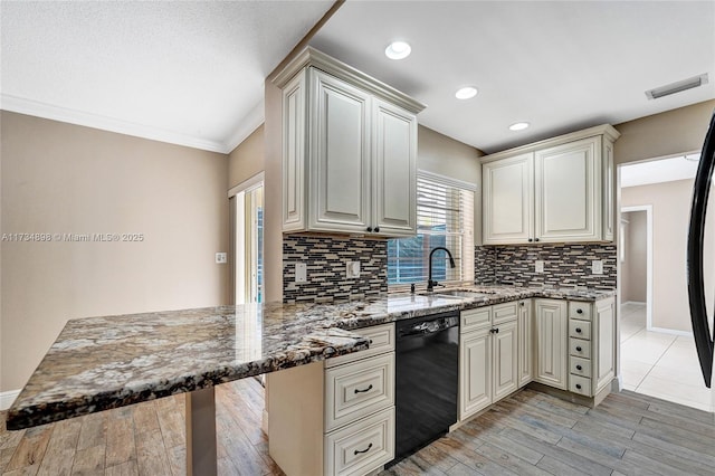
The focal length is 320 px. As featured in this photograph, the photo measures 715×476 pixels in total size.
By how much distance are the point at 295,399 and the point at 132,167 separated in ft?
9.29

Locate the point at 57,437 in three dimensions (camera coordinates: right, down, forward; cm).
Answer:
(-207, 138, 223)

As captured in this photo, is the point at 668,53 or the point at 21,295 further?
the point at 21,295

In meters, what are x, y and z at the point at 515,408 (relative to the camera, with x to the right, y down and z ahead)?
(1.26, 1.36, 2.58)

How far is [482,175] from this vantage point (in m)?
3.75

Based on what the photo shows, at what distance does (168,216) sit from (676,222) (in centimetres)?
730

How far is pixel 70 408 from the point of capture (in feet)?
2.36

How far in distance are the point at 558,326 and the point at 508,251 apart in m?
1.18

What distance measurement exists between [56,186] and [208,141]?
1.39m

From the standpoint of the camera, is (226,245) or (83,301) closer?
(83,301)

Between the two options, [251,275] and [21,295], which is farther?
[251,275]

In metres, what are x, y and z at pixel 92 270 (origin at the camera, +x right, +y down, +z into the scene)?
(-2.39, 0.30, 2.91)

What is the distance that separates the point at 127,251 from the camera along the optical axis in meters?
3.11

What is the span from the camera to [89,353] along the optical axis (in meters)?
1.05

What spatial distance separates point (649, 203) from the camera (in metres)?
5.44

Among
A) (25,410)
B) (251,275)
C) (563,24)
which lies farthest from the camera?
(251,275)

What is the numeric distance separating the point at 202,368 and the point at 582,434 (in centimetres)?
257

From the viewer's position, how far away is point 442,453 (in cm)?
202

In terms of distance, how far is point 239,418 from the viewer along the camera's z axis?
2490 mm

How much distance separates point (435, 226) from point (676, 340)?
438cm

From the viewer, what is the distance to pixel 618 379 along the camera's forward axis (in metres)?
2.92

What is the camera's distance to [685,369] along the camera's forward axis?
11.3 feet

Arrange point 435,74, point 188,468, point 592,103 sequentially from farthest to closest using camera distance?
point 592,103 → point 435,74 → point 188,468
